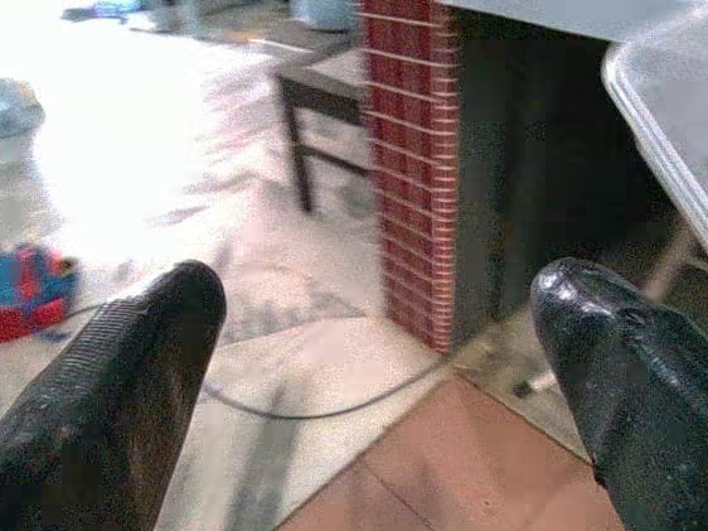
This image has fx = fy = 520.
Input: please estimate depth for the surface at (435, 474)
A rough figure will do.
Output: About 0.84 m.
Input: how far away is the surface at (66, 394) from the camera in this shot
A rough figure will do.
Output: Roughly 0.06 m from the viewpoint.
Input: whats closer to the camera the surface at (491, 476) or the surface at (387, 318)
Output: The surface at (491, 476) sits closer.
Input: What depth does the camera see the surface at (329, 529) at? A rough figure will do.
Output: Roughly 0.79 m.
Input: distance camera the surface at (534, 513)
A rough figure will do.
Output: 0.79 m, roughly.
